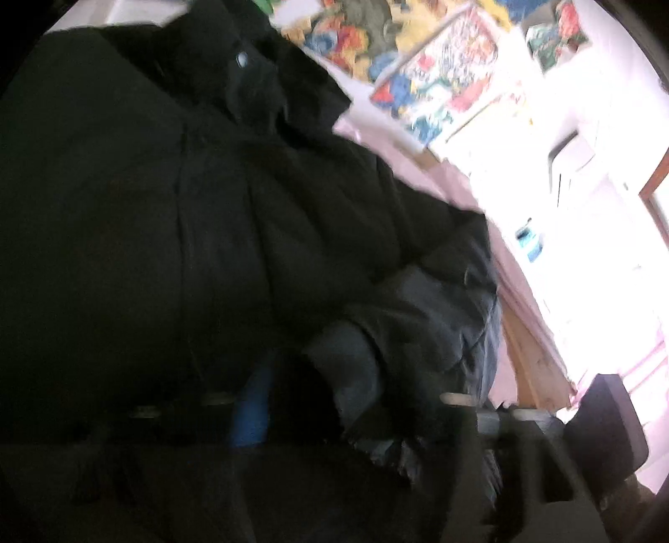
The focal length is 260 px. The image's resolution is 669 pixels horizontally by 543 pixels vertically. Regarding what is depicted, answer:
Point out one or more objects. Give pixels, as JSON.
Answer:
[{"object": "jacket", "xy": [209, 208]}]

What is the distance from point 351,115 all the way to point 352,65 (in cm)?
12.4

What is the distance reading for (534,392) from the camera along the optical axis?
355 millimetres

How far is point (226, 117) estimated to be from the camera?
18.7cm

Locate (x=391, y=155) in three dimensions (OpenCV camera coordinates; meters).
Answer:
(0.105, -0.231, 0.423)

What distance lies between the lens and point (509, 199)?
1037mm

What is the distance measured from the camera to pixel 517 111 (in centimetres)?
52.0

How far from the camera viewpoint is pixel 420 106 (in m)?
0.478

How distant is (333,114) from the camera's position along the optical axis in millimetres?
251

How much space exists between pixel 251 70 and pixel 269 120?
6.1 centimetres

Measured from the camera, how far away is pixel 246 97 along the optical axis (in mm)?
189

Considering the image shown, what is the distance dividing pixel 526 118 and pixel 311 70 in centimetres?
81.7

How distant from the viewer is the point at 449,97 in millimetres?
461

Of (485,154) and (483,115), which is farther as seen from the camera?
(485,154)

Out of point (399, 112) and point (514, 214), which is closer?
point (399, 112)

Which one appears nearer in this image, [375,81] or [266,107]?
[266,107]

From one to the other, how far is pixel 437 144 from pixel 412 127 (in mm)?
124

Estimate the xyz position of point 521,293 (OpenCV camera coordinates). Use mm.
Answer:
(370, 27, 408)
